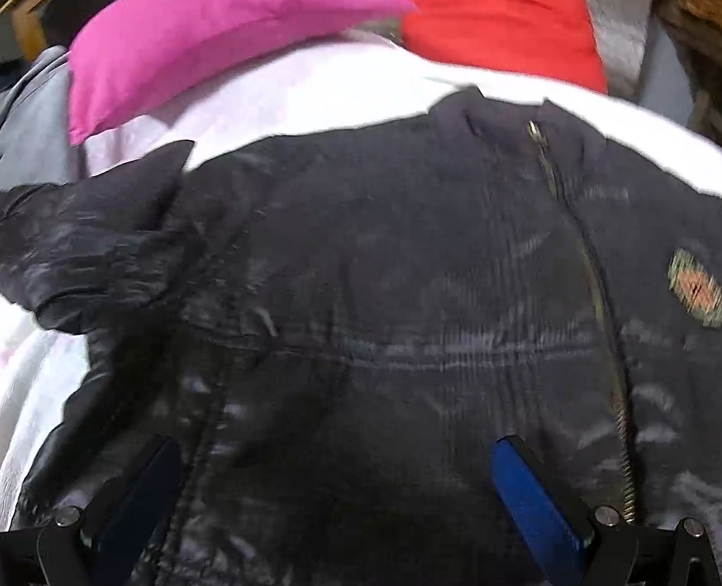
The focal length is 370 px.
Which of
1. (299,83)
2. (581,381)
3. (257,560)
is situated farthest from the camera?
(299,83)

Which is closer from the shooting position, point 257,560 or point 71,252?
point 257,560

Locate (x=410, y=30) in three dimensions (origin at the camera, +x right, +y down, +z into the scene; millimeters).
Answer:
(95, -469, 523)

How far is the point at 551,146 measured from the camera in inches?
9.84

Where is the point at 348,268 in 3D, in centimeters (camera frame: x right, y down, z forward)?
(-0.6, -1.2, 18.0)

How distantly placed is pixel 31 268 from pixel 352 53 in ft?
1.34

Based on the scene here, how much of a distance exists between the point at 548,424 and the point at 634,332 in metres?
0.07

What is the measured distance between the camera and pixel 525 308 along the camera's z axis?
155 millimetres

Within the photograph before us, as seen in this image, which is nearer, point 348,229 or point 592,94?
point 348,229

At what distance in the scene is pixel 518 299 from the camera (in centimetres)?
15.8

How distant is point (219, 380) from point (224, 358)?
1.1cm

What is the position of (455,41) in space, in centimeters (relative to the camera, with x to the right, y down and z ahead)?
(16.6, -43.1, 50.0)

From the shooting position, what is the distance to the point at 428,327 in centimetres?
15.6

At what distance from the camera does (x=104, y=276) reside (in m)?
0.14

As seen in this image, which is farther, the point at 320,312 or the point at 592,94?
the point at 592,94

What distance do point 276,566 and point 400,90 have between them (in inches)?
17.57

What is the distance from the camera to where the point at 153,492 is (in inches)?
3.02

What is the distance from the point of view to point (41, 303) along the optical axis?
5.12 inches

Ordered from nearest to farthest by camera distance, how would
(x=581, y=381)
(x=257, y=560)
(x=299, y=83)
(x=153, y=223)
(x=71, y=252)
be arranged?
(x=257, y=560) < (x=581, y=381) < (x=71, y=252) < (x=153, y=223) < (x=299, y=83)

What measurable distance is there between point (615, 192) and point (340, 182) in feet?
0.63

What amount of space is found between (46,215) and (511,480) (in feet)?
1.38

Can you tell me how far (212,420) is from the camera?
5.17 inches

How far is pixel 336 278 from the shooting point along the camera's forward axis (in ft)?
0.58
